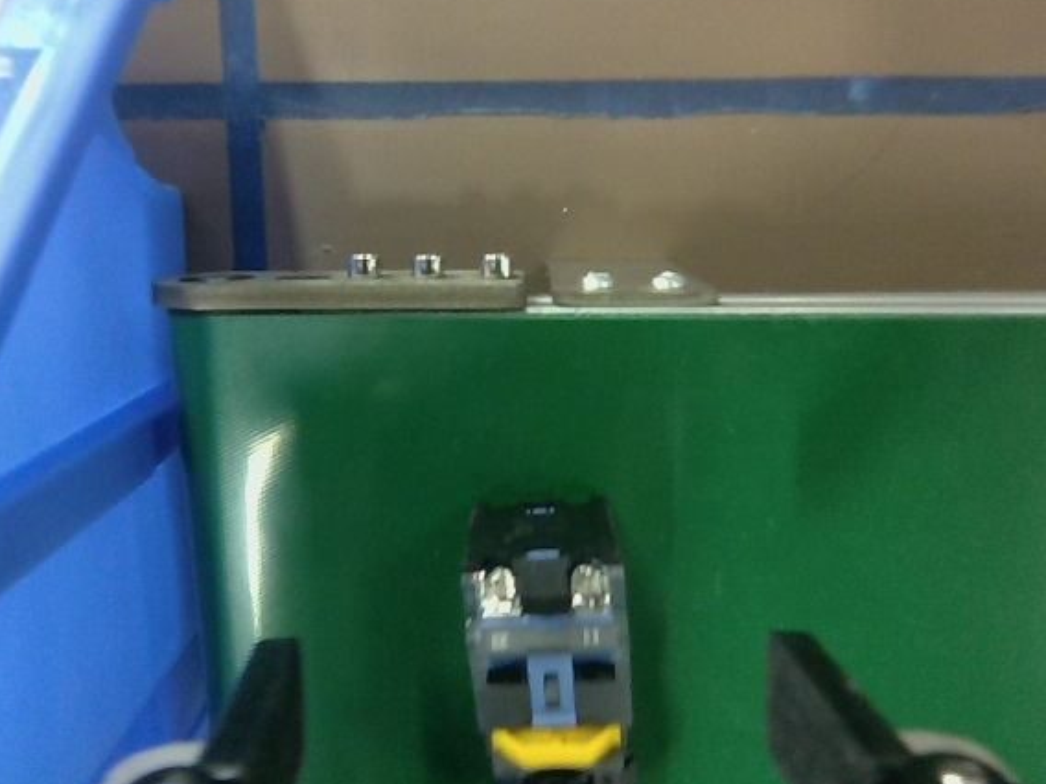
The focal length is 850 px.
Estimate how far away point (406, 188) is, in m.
0.24
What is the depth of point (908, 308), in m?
0.17
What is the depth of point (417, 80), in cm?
23.7
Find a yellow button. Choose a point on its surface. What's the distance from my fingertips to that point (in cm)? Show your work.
Where the fingertips would meet: at (527, 663), depth ≈ 16.0 cm
Yellow button: at (577, 746), depth ≈ 18.0 cm
Forward = object depth - fingertip depth = 18.0 - 16.0 = 2.0 cm
Right of the fingertips ≈ 1.2 cm
Down from the fingertips ≈ 2.5 cm
Total distance = √(forward² + right² + down²) = √(2.0² + 1.2² + 2.5²) = 3.4 cm
